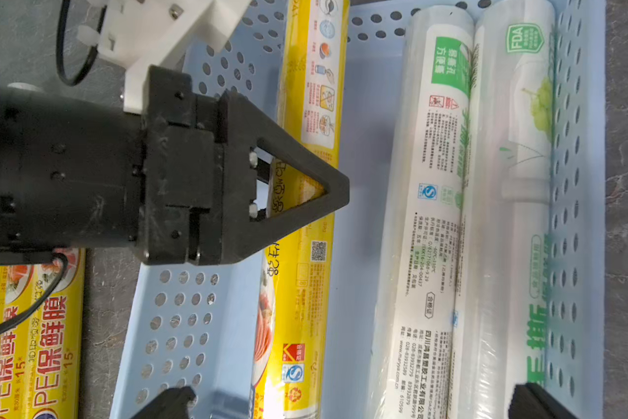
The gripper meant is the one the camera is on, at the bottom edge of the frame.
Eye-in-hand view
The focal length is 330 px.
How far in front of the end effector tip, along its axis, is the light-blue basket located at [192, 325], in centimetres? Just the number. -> 13.1
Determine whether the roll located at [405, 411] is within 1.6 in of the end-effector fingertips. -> No.
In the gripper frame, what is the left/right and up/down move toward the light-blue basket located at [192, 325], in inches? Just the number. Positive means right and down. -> [-4.7, 3.5]
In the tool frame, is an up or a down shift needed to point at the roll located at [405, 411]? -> down
